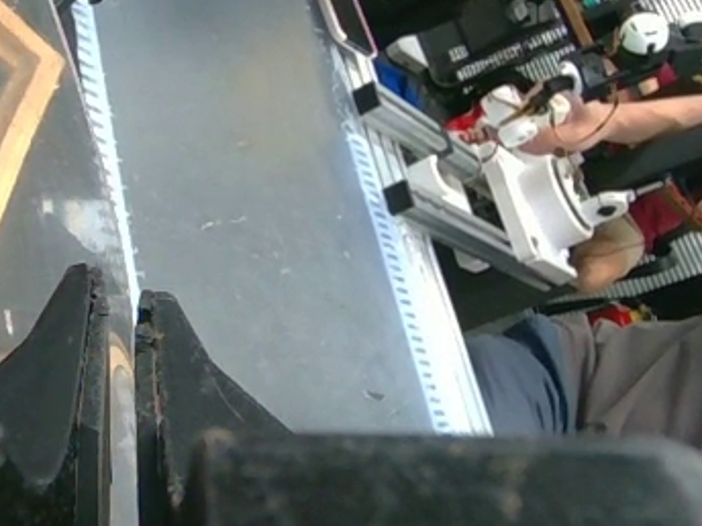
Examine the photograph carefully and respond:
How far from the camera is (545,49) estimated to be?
3701 mm

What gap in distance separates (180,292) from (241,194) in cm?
13.1

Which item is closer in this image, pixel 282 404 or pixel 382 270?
pixel 282 404

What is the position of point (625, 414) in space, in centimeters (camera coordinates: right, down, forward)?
(28.9, 16.3, 106.6)

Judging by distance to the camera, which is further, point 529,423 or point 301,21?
point 529,423

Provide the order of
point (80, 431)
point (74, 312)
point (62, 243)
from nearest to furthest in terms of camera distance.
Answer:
point (80, 431)
point (74, 312)
point (62, 243)

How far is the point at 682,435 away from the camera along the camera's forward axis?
3.402 feet

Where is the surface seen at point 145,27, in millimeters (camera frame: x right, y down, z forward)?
(-146, -169, 610)

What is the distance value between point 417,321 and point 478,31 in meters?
3.197

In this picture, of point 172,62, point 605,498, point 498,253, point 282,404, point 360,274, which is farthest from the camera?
point 498,253

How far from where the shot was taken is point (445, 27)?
12.926ft

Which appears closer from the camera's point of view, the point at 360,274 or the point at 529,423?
the point at 360,274

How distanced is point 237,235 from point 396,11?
9.356 ft

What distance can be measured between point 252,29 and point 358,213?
0.611 feet

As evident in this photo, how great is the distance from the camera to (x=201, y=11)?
0.694 m

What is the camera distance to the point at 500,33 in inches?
147.84

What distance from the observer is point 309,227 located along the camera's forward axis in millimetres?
704

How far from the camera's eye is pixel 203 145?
2.012 feet

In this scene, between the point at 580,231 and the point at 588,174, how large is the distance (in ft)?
0.218

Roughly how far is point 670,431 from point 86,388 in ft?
3.365

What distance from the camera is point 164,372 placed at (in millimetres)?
102

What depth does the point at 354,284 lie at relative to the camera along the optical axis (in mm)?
733

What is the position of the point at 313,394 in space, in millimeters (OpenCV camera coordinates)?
(-28, 88, 613)
